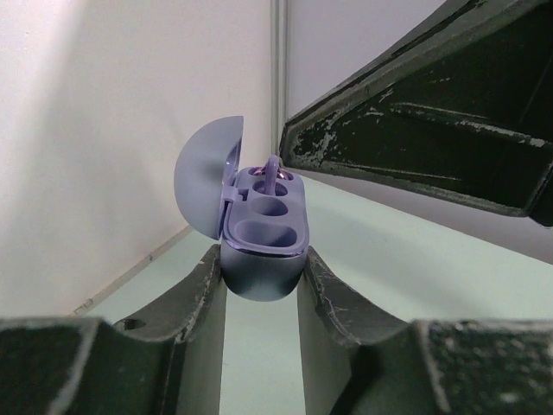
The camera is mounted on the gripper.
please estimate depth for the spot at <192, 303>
3.4 inches
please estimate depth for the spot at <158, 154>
24.7 inches
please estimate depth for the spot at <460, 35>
4.1 inches
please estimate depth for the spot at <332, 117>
4.5 inches
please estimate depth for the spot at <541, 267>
26.1 inches
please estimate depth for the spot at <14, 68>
16.0 inches
